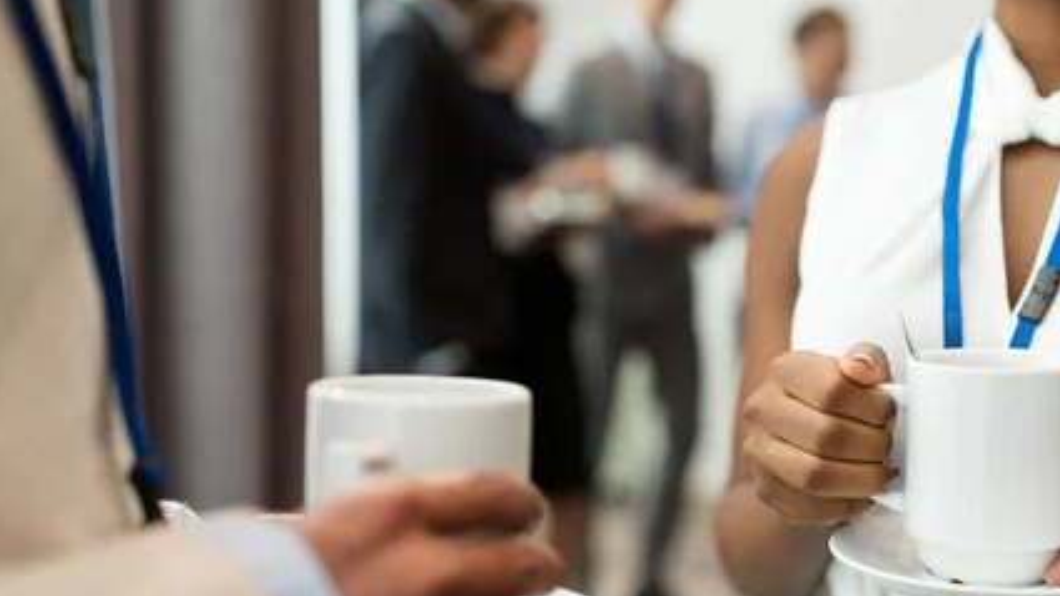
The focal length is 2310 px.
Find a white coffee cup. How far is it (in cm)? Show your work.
Pixel: (991, 462)
Opposite edges: (983, 584), (996, 350)
Size in the image = √((996 - 983)² + (584 - 350)²) = 234 px
Actual size ≈ 10.0 cm
Distance from the camera = focal length × actual size / size in the image = 2310 × 10.0 / 234 = 98.7 cm
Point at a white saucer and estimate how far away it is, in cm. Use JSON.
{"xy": [916, 582], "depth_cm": 95.7}
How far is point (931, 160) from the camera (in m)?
1.176
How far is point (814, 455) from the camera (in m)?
1.030
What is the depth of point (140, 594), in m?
0.769
